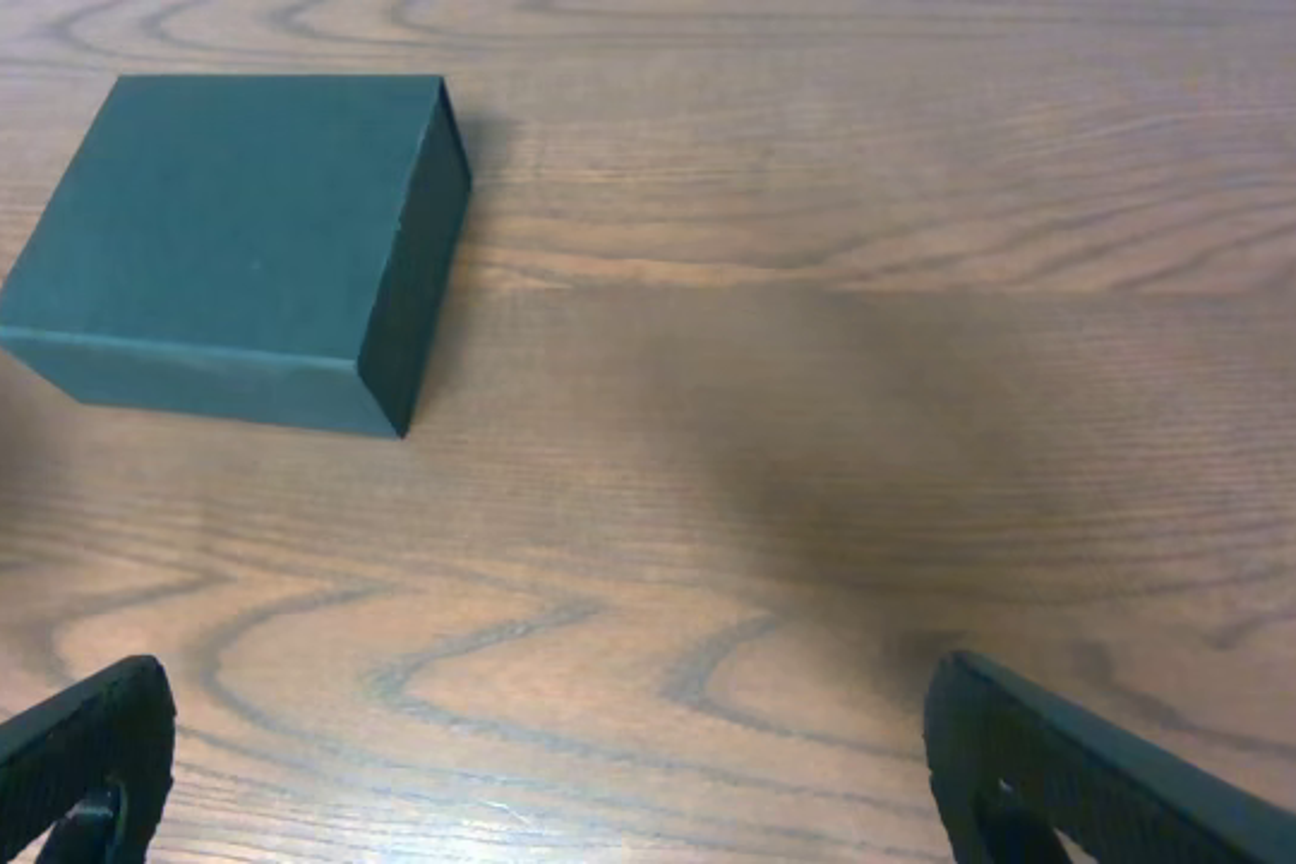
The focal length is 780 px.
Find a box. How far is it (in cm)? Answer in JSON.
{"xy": [222, 291], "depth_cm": 37.1}
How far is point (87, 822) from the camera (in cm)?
8.5
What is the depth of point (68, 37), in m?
0.605
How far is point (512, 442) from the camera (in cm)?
40.8
